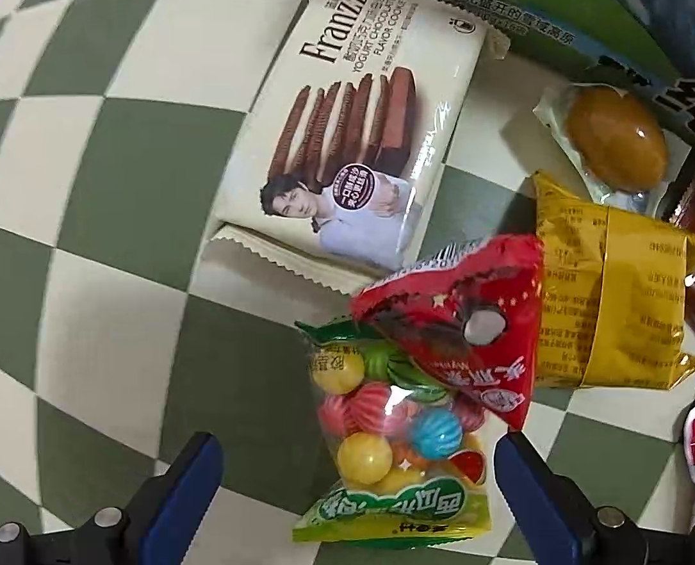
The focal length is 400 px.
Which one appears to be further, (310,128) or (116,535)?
(310,128)

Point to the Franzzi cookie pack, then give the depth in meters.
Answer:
(354, 148), 0.141 meters

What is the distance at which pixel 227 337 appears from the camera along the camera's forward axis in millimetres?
150

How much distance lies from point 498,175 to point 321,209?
0.245 feet

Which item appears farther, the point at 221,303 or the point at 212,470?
the point at 221,303

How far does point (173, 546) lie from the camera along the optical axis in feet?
0.224

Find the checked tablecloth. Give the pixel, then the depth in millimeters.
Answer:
[53, 251], 150 millimeters

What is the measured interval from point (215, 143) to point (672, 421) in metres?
0.259

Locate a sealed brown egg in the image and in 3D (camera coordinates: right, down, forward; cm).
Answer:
(613, 139), at (11.2, -6.5, 13.2)

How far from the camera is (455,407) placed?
5.28 inches

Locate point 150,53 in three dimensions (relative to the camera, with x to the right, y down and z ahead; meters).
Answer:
(-0.092, -0.111, 0.146)

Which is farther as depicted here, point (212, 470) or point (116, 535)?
point (212, 470)

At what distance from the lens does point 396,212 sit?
0.461ft

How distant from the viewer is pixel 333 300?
15.1cm

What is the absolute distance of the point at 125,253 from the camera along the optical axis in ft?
0.487

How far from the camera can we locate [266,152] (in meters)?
0.143

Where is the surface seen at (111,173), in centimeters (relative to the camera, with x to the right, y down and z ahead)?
(-10.4, -5.1, 14.8)

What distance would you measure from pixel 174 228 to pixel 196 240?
0.011 m

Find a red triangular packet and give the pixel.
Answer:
(457,321)

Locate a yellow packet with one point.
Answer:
(610,302)

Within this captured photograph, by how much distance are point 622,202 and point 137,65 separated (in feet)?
0.767

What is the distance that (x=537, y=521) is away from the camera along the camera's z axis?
0.074m
